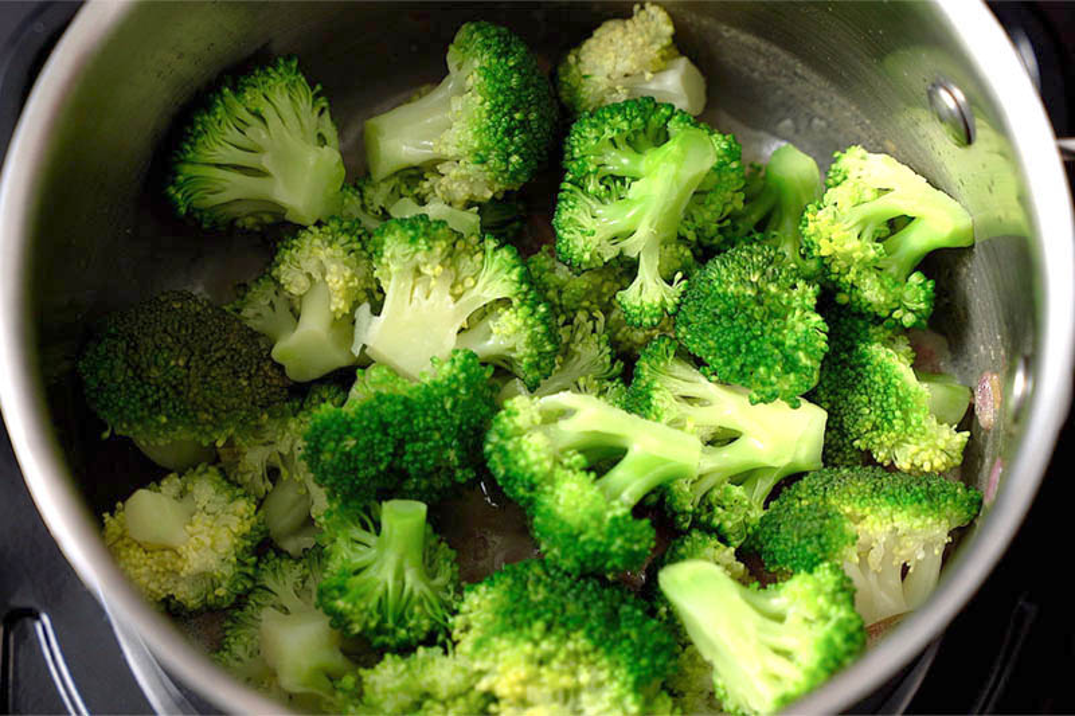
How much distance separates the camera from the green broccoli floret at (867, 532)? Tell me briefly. About 28.5 cm.
